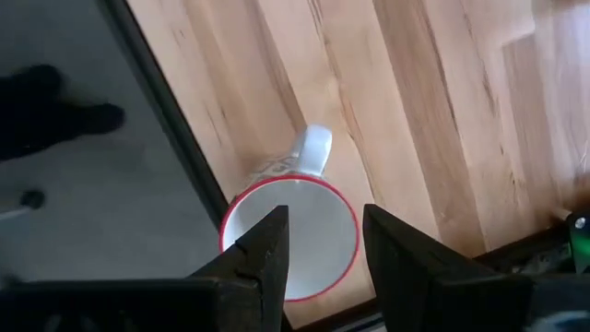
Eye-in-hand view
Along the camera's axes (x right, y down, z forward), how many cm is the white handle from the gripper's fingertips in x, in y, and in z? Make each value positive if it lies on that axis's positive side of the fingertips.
(-0.4, -3.0, 6.8)
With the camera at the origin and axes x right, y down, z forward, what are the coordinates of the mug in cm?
(-0.7, 0.9, 17.1)
